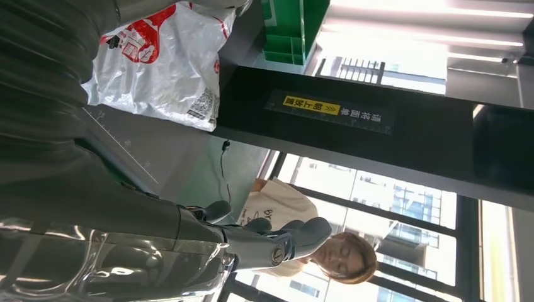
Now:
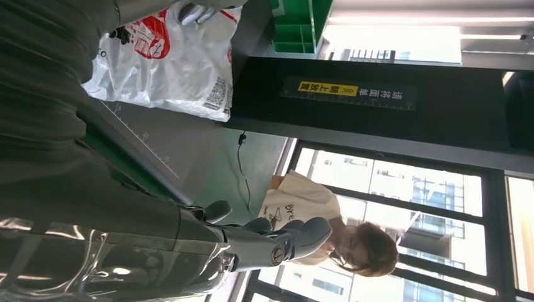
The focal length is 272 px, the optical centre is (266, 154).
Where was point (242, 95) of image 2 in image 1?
[227, 105]
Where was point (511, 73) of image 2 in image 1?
[481, 106]
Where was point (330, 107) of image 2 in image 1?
[312, 124]
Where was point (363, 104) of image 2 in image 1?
[343, 123]
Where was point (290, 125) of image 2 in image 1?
[274, 139]
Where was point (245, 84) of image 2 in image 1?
[232, 93]
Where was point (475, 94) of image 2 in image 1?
[447, 122]
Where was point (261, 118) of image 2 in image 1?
[245, 129]
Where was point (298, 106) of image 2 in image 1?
[281, 120]
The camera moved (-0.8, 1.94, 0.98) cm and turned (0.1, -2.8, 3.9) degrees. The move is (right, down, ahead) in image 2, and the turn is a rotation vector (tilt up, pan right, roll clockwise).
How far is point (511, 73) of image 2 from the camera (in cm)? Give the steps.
In image 1: (481, 106)
Lens distortion: small
Without the rotation = (481, 106) rotated by (-0.1, 2.8, -3.9) degrees = (499, 89)
Shift in y = 89 - 73 = 16 px
Pixels from centre = 89 - 154 = -65 px
Depth = (focal length · move down - pixels from centre · move ahead) / shift = (272 · 1.94 - (-65) · 0.98) / 16 = (527.68 - (-63.7)) / 16 = 591.38 / 16 = 37.0 cm
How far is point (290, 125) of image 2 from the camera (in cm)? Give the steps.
In image 1: (274, 139)
Lens distortion: small
Without the rotation = (274, 139) rotated by (-0.1, 2.8, -3.9) degrees = (286, 138)
Shift in y = 138 - 125 = 13 px
Pixels from centre = 138 - 154 = -16 px
Depth = (focal length · move down - pixels from centre · move ahead) / shift = (272 · 1.94 - (-16) · 0.98) / 13 = (527.68 - (-15.68)) / 13 = 543.36 / 13 = 41.8 cm
